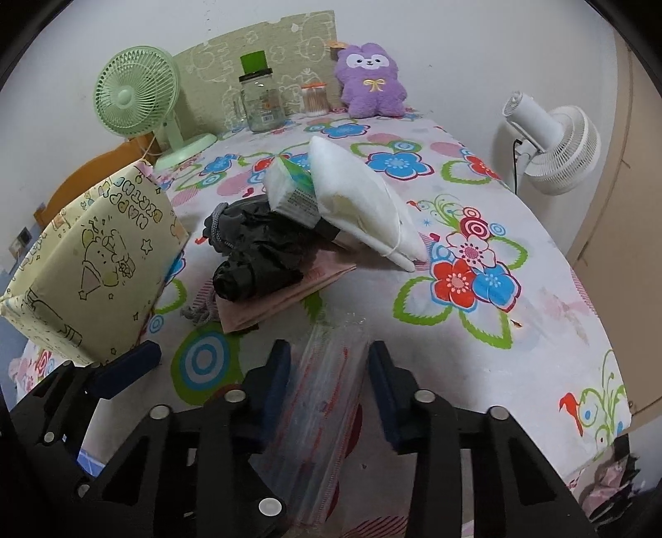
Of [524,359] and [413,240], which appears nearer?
[524,359]

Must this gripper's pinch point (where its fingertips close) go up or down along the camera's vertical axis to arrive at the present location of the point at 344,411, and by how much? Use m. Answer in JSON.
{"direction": "down", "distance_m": 0.019}

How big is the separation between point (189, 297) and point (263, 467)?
14.0cm

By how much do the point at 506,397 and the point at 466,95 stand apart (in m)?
0.739

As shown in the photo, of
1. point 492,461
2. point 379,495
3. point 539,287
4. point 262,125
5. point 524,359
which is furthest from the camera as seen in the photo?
point 262,125

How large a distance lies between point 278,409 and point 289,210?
0.104 metres

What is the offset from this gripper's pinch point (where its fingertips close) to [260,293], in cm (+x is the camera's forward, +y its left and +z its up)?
(0.5, 3.8, 3.1)

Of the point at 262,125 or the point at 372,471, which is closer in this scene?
the point at 372,471

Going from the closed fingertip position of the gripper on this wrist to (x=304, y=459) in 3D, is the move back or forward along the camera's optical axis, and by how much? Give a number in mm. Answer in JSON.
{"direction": "back", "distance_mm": 42}

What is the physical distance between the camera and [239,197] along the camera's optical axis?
26.9 centimetres

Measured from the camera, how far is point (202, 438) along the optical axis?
0.182ft

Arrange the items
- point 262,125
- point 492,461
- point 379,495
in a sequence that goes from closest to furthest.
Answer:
1. point 492,461
2. point 379,495
3. point 262,125

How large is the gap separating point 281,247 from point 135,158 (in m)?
0.785

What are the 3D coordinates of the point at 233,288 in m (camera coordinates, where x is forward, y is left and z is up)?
(0.127, 0.050, -0.002)

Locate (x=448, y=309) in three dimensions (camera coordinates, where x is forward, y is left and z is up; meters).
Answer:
(0.140, -0.071, -0.015)

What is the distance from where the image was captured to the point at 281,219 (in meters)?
0.144

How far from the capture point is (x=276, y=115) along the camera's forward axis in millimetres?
440

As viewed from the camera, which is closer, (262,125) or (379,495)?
(379,495)

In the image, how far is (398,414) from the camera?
7.1 centimetres

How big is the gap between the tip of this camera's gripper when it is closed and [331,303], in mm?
36

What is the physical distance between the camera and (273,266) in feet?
0.429

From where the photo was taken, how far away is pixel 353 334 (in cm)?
12.8

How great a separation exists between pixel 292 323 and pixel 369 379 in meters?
0.057

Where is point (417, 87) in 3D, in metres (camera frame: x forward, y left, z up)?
(0.484, -0.228, 0.504)

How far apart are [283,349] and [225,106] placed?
0.693 meters

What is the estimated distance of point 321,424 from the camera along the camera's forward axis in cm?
9.7

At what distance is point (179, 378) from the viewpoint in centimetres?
13.4
